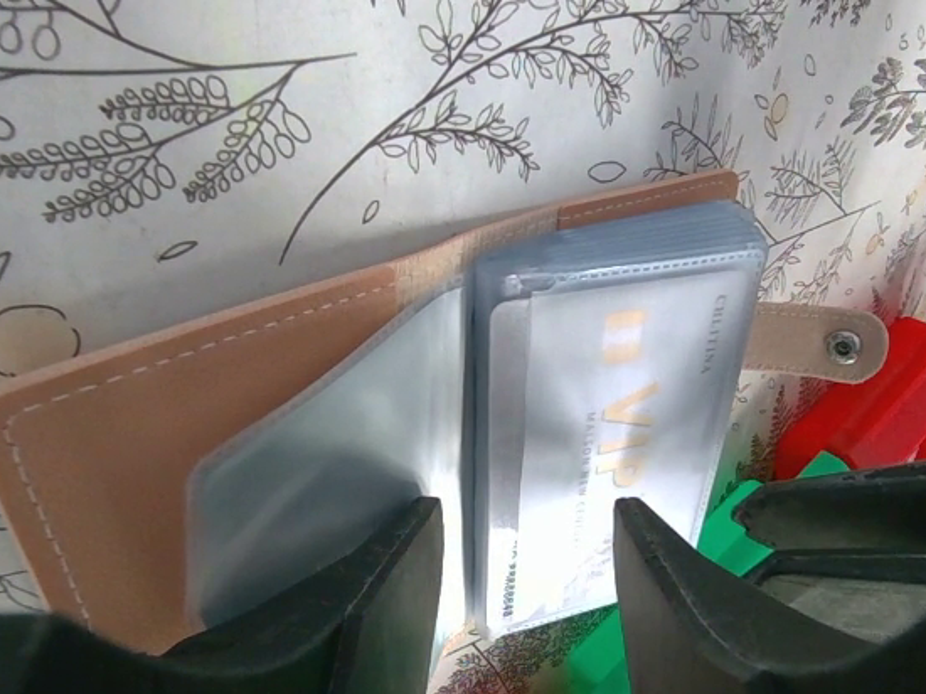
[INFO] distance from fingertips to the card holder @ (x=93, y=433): 83 mm
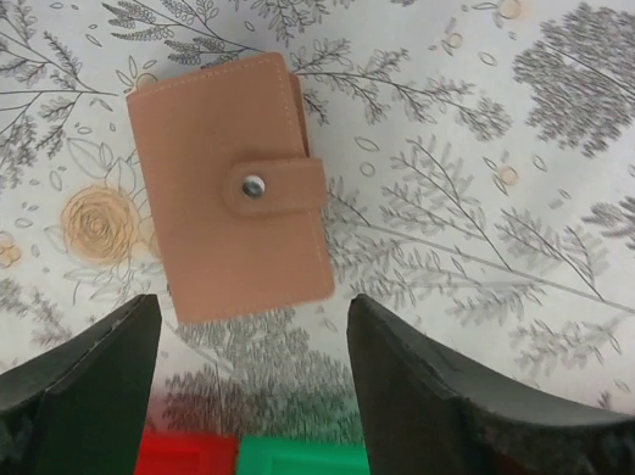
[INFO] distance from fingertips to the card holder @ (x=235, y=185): 78 mm
